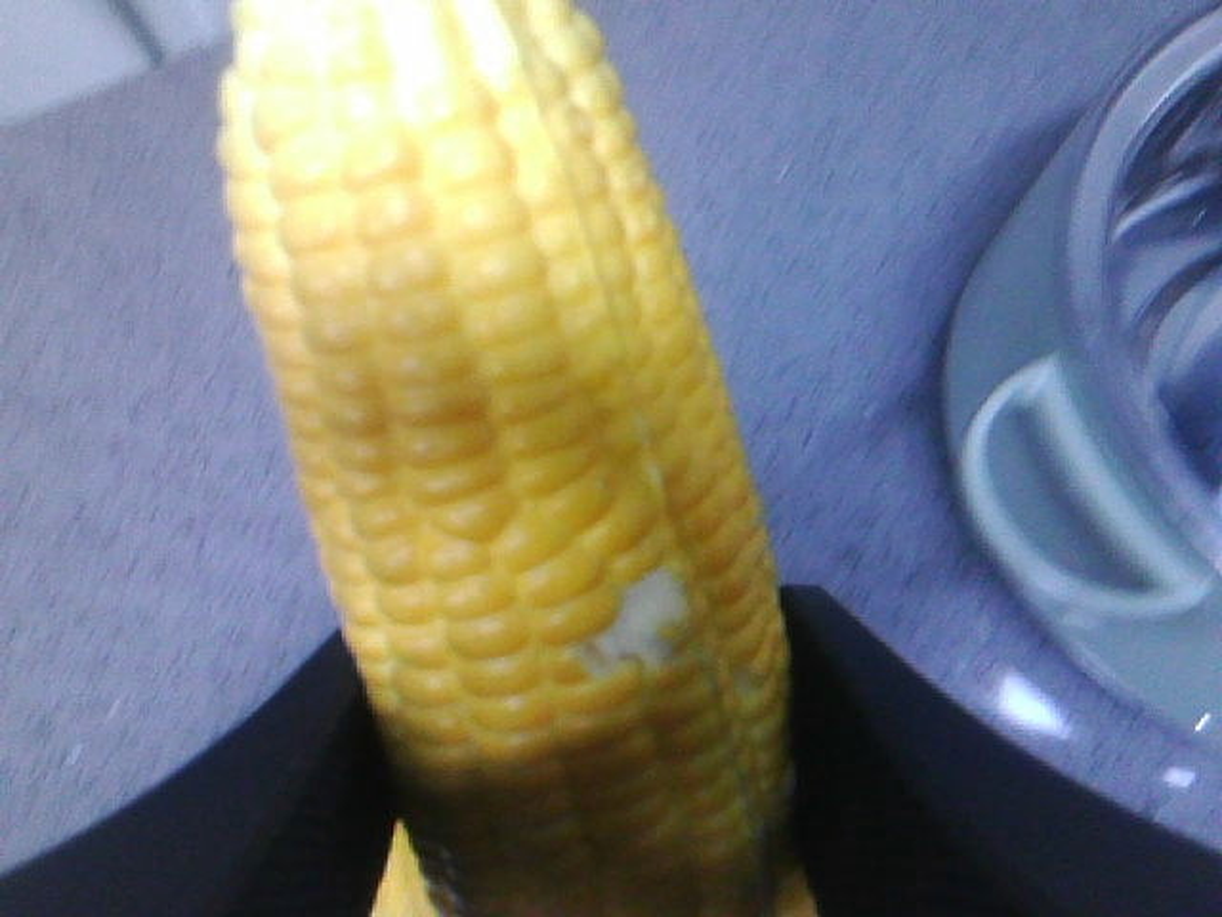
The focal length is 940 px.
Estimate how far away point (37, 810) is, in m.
0.362
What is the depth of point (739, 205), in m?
0.418
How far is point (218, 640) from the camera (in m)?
0.375
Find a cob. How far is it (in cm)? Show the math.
Pixel: (527, 491)
Edges: (310, 512), (727, 392)
Span in pixels = √((727 − 310)² + (512 − 392)²) = 434 px
True span ≈ 4.2 cm
Distance = focal length × true span / span in pixels = 940 × 4.2 / 434 = 9.1 cm
